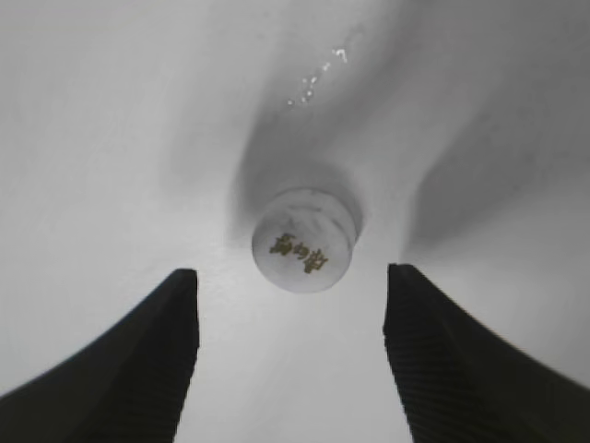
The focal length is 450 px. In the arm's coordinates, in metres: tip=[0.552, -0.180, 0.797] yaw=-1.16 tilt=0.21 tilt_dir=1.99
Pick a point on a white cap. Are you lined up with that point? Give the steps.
White cap: pixel (304, 238)
Spot straight below the gripper: (299, 280)
Error right in the picture ≈ 0.002 m
Error up in the picture ≈ 0.014 m
Picture right, in the arm's axes = (cos(yaw), sin(yaw)) = (cos(-1.16), sin(-1.16)) = (0.399, -0.917)
Picture up, in the arm's axes = (-sin(yaw), cos(yaw)) = (0.917, 0.399)
Move = error right × picture right + error up × picture up = 0.002 × (0.399, -0.917) + 0.014 × (0.917, 0.399) = (0.014, 0.004) m
Target = tip + move = (0.552, -0.180) + (0.014, 0.004) = (0.566, -0.176) m
Distance to move = √(0.014² + 0.004²) = 0.015 m
Lined up (within 0.02 m)? 0.015 < 0.02, so yes
